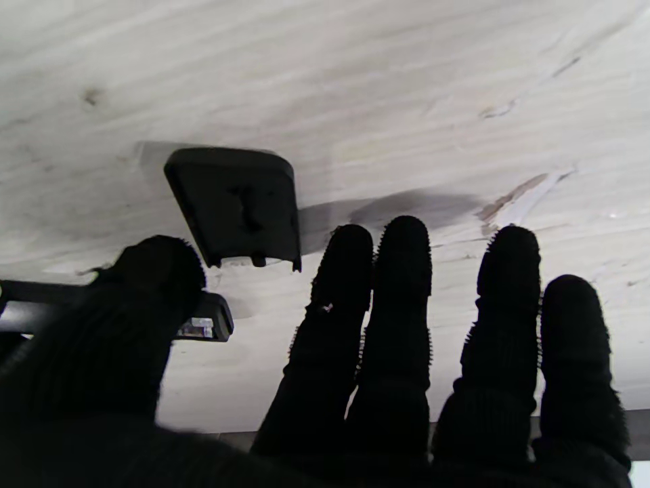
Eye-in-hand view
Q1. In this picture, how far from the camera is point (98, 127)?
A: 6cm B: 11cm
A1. B

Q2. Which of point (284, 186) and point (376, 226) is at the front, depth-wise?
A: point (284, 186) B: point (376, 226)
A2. A

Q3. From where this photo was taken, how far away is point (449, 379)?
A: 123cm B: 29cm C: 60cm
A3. B

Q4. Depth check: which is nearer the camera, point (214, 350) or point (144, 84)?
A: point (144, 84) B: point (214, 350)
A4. A

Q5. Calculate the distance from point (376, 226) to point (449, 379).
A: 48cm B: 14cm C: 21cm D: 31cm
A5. C

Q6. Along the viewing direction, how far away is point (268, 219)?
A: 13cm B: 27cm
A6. A

